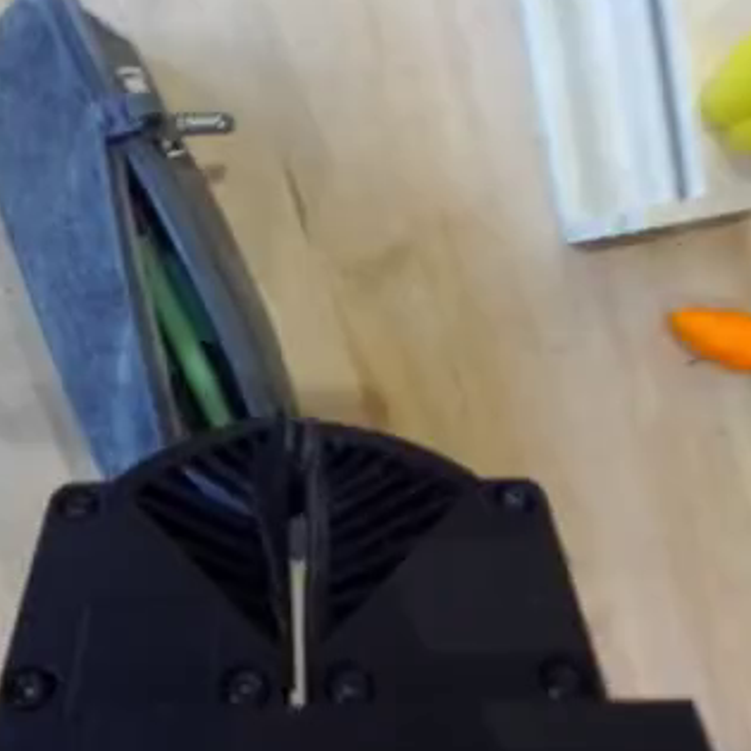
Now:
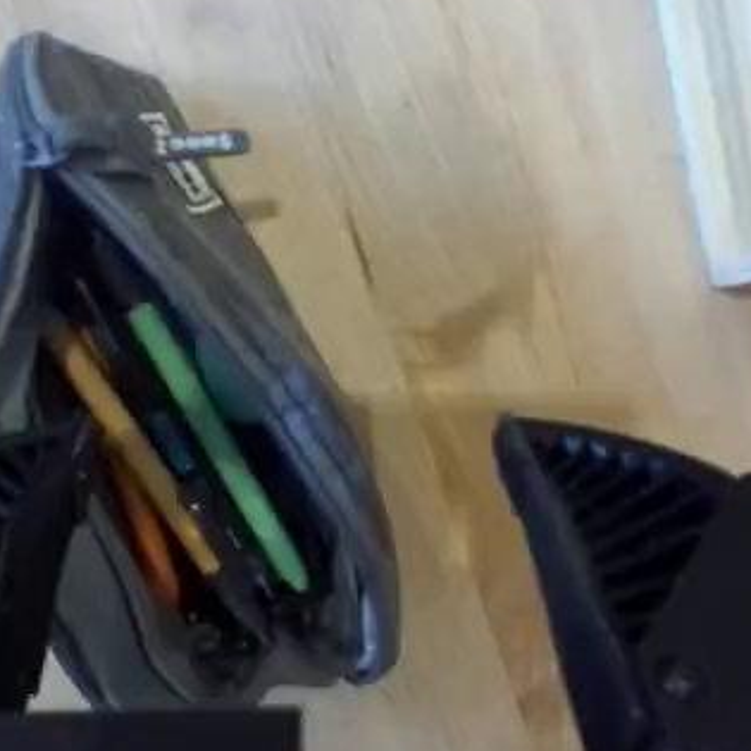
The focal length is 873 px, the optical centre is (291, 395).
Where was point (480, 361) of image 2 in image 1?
[392, 297]
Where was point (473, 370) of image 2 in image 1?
[386, 305]
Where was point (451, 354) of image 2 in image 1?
[370, 291]
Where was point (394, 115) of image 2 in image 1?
[324, 89]
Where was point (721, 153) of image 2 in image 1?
[574, 137]
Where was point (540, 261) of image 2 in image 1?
[437, 216]
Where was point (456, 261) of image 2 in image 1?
[372, 213]
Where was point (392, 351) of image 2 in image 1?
[320, 286]
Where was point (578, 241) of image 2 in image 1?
[466, 202]
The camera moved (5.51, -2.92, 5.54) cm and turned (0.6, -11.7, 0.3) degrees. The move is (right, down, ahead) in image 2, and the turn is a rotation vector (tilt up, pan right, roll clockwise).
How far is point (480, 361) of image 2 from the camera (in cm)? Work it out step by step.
Match in image 1: (392, 297)
Lens distortion: small
With the camera's turn undone = (392, 297) rotated by (-0.6, 11.7, -0.3) degrees = (579, 301)
Shift in x = 579 − 480 = 99 px
Pixels from centre = 579 − 291 = 288 px
Depth = (focal length × move right − pixels from centre × move ahead) / shift = (873 × 5.51 − 288 × 5.54) / 99 = (4810.23 − 1595.52) / 99 = 3214.71 / 99 = 32.5 cm
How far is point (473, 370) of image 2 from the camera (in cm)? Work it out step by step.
Match in image 1: (386, 305)
Lens distortion: small
With the camera's turn undone = (386, 305) rotated by (-0.6, 11.7, -0.3) degrees = (572, 309)
Shift in x = 572 − 473 = 99 px
Pixels from centre = 572 − 291 = 281 px
Depth = (focal length × move right − pixels from centre × move ahead) / shift = (873 × 5.51 − 281 × 5.54) / 99 = (4810.23 − 1556.74) / 99 = 3253.49 / 99 = 32.9 cm
